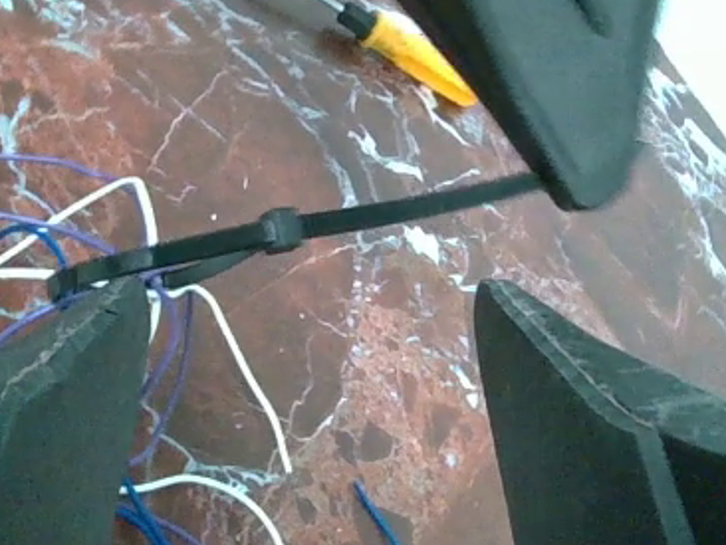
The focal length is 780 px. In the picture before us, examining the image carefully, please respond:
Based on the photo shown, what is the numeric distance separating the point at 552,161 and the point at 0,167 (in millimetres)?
177

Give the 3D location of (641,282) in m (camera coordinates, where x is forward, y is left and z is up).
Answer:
(0.441, -0.153, -0.005)

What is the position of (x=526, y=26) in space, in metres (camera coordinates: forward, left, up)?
(0.149, -0.032, 0.048)

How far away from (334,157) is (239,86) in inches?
2.01

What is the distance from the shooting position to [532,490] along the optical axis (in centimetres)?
11.6

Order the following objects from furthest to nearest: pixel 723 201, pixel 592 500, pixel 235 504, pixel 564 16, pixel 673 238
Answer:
1. pixel 723 201
2. pixel 673 238
3. pixel 235 504
4. pixel 564 16
5. pixel 592 500

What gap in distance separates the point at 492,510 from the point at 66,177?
7.77 inches

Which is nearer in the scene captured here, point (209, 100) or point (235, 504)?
point (235, 504)

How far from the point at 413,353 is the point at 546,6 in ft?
0.611

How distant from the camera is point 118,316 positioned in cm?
12.5

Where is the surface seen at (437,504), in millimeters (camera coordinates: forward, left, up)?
(291, -26, -83)

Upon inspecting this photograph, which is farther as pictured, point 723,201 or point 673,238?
point 723,201

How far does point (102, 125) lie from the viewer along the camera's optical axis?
0.272 m

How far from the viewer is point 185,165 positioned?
28.6 centimetres

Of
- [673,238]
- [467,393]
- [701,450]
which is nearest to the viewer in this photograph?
[701,450]

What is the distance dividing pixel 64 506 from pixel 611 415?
2.70 inches

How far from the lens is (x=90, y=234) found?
0.822 ft

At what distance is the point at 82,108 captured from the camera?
0.269 metres

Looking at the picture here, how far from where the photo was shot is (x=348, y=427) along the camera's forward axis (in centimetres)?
28.1

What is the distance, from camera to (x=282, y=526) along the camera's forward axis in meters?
0.251

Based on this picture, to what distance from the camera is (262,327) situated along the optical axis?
0.277 meters

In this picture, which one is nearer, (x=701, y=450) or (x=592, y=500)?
(x=701, y=450)

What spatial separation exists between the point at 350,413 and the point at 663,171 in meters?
0.328
